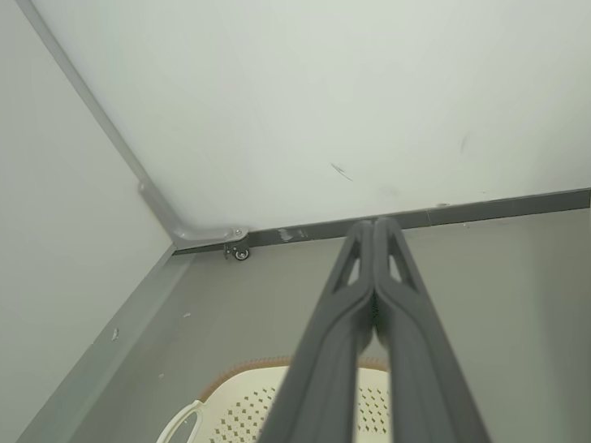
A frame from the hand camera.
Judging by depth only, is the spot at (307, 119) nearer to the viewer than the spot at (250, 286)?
yes

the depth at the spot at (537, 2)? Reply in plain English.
The camera is 58.4cm from the spot at (537, 2).

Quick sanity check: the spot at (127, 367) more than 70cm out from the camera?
yes

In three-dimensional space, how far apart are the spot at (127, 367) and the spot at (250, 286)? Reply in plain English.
About 31.7cm.

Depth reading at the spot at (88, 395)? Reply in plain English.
87.0cm from the camera.

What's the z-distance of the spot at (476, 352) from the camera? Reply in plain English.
Estimated at 60.8cm.

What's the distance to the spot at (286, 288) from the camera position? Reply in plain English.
Approximately 92.3cm.

